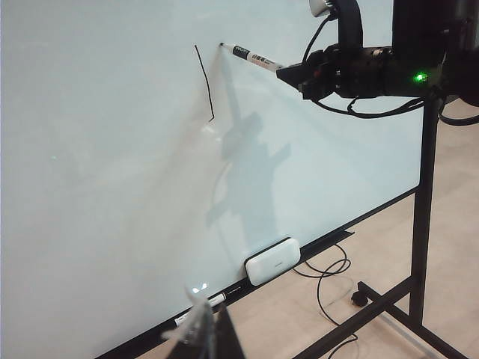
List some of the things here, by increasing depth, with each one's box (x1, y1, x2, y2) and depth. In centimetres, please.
whiteboard: [1, 0, 421, 359]; 54.8 cm
white whiteboard eraser: [245, 238, 300, 286]; 71.9 cm

